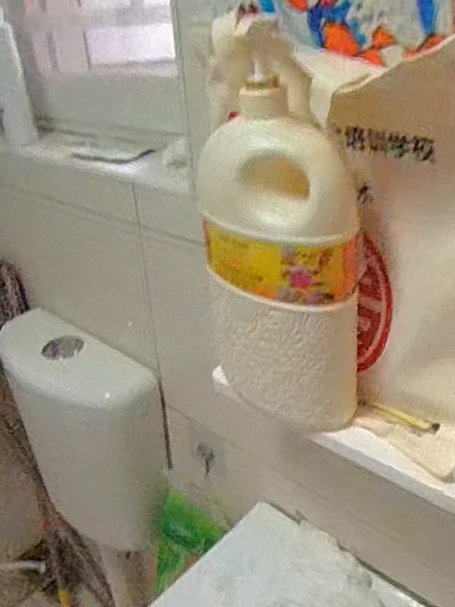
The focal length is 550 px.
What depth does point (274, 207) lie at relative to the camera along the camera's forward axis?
0.389 metres

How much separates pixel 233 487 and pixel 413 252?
1.705ft

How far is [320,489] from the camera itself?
78.2 centimetres

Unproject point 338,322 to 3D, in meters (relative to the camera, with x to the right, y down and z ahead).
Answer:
(0.084, 0.014, 0.421)

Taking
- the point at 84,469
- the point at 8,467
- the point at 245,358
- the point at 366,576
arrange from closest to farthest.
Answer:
the point at 245,358
the point at 366,576
the point at 84,469
the point at 8,467

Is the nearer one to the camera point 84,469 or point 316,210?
point 316,210

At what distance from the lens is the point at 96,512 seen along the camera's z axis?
1165 millimetres

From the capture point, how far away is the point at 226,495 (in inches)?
32.32

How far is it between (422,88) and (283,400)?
10.40 inches

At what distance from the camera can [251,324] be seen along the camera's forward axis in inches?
17.86

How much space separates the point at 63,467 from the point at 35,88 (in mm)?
741

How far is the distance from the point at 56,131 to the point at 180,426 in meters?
0.535

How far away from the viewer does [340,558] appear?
658mm

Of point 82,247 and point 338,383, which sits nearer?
point 338,383

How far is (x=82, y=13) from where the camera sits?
1.011 m

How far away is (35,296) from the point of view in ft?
3.386

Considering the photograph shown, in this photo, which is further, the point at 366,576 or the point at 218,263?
the point at 366,576

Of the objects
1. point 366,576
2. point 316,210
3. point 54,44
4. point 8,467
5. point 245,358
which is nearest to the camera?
point 316,210

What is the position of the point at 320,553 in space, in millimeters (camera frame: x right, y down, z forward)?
(111, 297, 663)

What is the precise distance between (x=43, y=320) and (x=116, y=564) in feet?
1.851

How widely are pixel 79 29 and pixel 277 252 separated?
84.0 centimetres

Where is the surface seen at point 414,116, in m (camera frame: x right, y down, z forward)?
(0.121, -0.121, 0.360)

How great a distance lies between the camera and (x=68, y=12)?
1.008 metres
